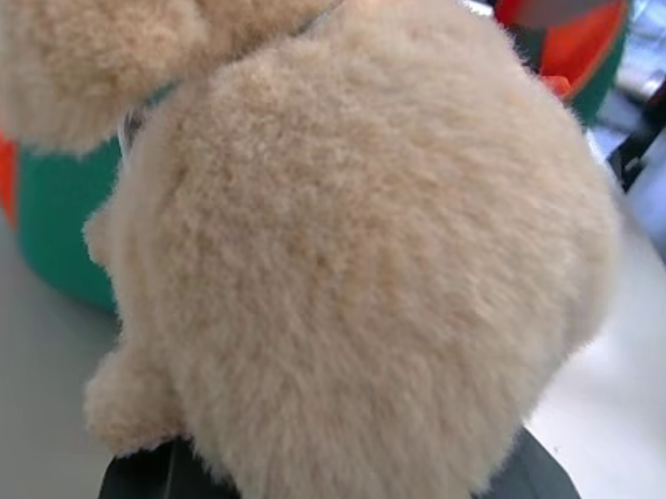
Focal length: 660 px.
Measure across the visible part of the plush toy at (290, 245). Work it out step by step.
Real size ≈ 5.3 cm
Endpoints: (117, 303), (586, 148)
Size in the image = sqrt((586 - 117)^2 + (303 - 148)^2) = 494 px
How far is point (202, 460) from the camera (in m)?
0.066
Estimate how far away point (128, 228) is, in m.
0.069
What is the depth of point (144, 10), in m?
0.067
